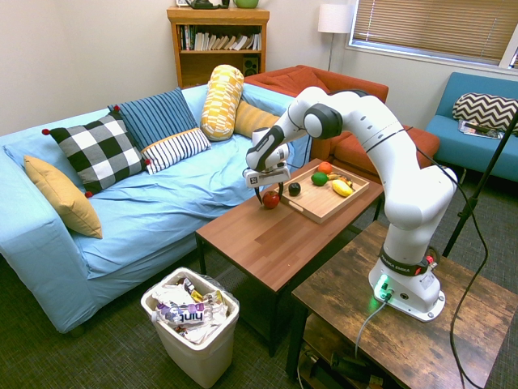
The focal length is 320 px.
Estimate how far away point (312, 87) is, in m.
0.98
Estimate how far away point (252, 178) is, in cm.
140.4
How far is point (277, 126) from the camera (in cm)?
108.1
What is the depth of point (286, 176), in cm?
141.9
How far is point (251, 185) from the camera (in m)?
1.42
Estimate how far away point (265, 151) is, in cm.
115.2
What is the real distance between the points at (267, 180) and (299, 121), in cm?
43.3
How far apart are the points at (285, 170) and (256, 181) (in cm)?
13.3
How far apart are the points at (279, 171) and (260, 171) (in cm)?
19.1
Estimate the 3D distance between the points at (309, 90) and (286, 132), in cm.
15.9
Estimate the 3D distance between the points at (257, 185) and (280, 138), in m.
0.38
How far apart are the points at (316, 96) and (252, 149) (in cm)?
34.4
